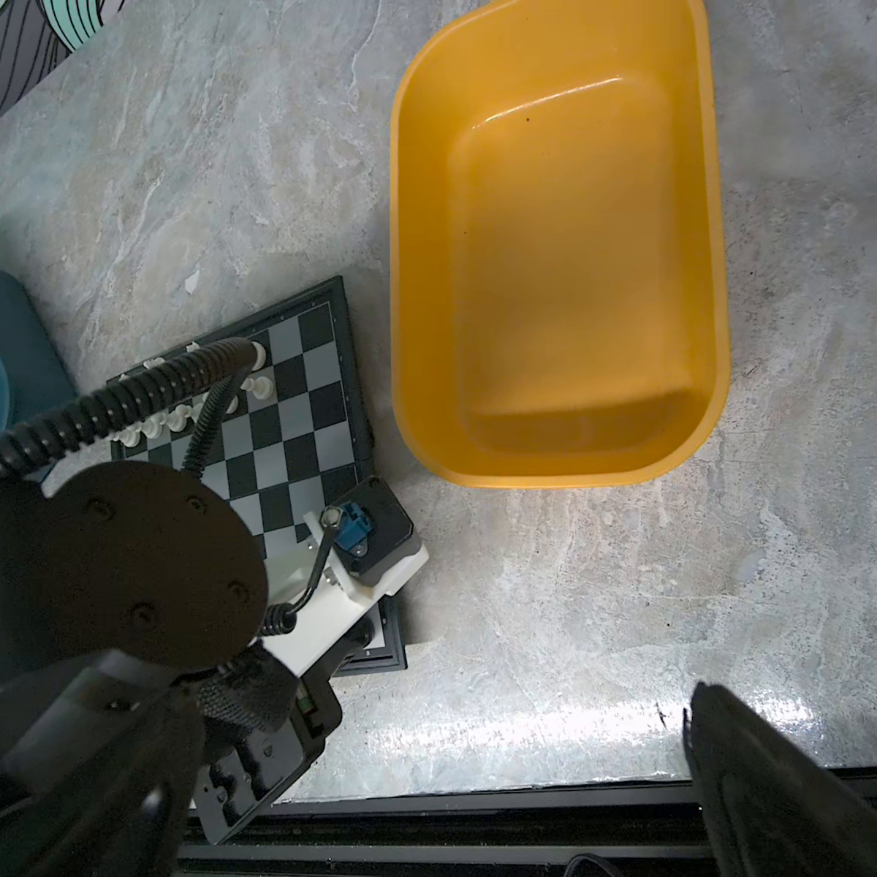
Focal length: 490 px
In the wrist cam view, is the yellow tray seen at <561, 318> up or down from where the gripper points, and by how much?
0.9 cm up
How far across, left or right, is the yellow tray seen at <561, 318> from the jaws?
7.6 cm right
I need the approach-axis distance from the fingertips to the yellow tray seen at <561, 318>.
~23.7 cm
